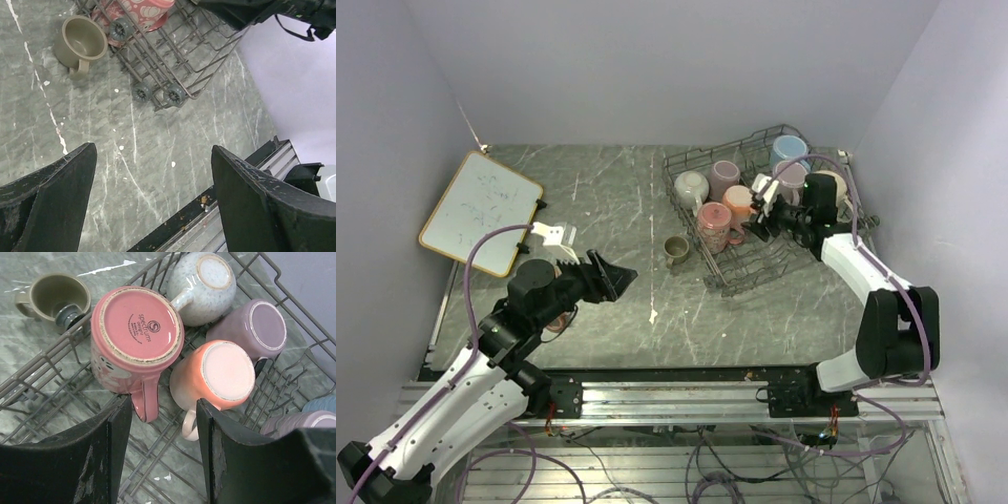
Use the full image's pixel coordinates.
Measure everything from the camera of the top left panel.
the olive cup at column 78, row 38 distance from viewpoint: 39.4 centimetres
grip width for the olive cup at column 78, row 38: 7.7 centimetres
